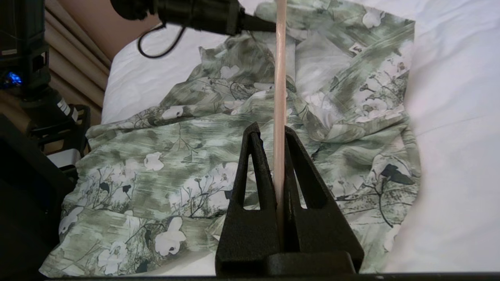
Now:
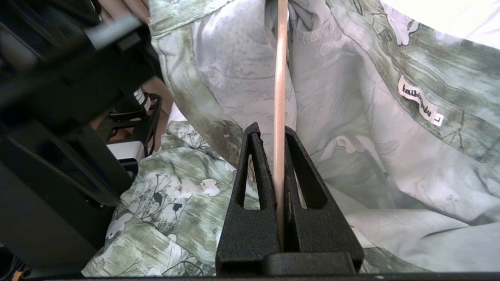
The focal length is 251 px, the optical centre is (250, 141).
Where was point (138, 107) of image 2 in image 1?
[65, 118]
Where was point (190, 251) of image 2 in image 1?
[147, 218]
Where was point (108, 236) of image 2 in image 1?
[62, 231]
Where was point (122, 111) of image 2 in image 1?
[45, 125]
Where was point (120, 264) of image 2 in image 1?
[81, 249]
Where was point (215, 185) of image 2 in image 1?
[158, 160]
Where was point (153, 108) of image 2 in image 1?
[81, 118]
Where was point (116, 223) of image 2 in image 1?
[67, 218]
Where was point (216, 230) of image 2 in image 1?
[169, 194]
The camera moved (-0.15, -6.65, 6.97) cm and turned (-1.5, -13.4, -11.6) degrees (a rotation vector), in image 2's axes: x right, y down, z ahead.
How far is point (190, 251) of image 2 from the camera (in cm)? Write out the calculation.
In image 1: (147, 218)
Lens distortion: small
Without the rotation = (147, 218) rotated by (1.5, 13.4, 11.6) degrees = (199, 191)
Disparity in y = 191 - 251 = -60 px
Pixels from centre = 191 - 141 = 50 px
Depth = (focal length * move down - pixels from centre * move ahead) / disparity = (251 * (-6.65) - 50 * 6.97) / (-60) = (-1669.15 - 348.5) / (-60) = -2017.65 / (-60) = 33.6 cm
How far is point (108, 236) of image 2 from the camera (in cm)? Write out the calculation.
In image 1: (62, 231)
Lens distortion: small
Without the rotation = (62, 231) rotated by (1.5, 13.4, 11.6) degrees = (131, 184)
Disparity in y = 184 - 236 = -52 px
Pixels from centre = 184 - 141 = 43 px
Depth = (focal length * move down - pixels from centre * move ahead) / disparity = (251 * (-6.65) - 43 * 6.97) / (-52) = (-1669.15 - 299.71) / (-52) = -1968.86 / (-52) = 37.9 cm
